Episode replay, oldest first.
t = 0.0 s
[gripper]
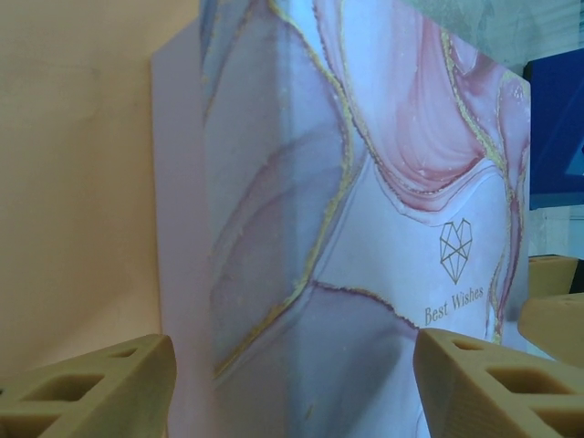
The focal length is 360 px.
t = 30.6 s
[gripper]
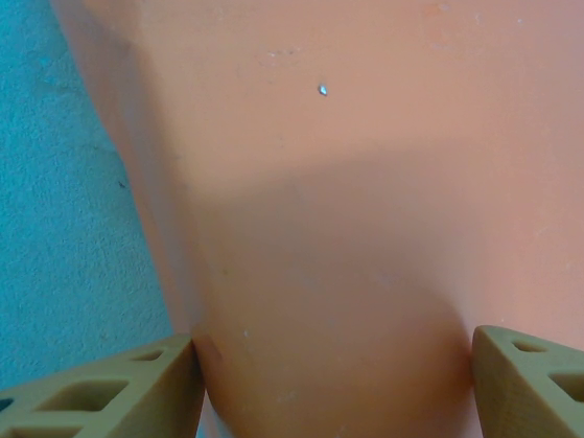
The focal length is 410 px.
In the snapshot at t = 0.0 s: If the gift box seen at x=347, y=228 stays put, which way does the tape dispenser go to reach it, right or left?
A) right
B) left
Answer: B
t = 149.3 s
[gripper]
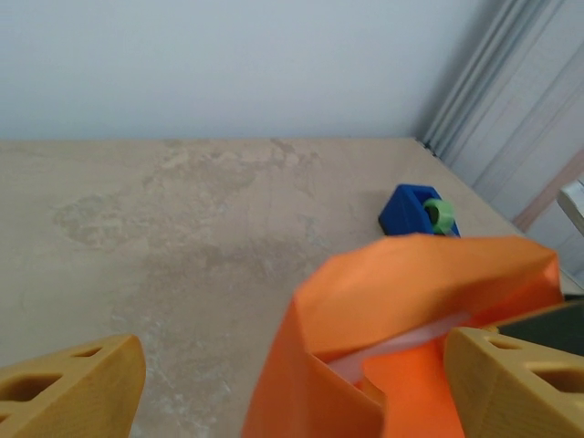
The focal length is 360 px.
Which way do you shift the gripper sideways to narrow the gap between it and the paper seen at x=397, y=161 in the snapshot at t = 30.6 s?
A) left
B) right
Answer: B
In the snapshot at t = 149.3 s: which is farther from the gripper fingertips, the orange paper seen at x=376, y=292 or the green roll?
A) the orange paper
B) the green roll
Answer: B
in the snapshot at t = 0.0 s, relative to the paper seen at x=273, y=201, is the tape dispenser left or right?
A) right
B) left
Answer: A
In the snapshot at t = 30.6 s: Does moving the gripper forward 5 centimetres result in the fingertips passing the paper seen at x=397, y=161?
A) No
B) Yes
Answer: B
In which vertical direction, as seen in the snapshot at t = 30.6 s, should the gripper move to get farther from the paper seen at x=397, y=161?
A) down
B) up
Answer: A
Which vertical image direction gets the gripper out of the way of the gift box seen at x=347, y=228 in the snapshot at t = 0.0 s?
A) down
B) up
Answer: A
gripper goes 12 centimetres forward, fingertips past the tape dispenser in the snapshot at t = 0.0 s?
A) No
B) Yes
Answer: A
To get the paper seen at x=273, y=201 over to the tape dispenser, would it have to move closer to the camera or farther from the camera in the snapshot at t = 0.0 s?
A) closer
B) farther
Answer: B
